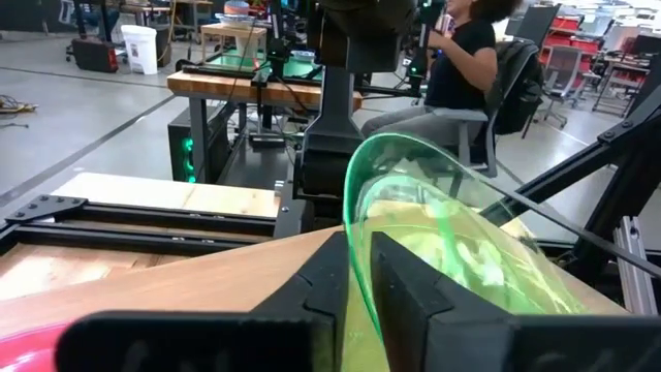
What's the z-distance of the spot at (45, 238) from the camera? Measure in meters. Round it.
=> 0.40 meters
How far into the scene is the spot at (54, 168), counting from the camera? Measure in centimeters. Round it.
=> 216 centimeters
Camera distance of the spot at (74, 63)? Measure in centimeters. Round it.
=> 434 centimeters
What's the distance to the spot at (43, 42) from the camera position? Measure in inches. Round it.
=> 189 inches
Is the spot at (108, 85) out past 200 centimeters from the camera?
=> Yes
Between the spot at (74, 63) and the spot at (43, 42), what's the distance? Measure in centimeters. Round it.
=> 104 centimeters
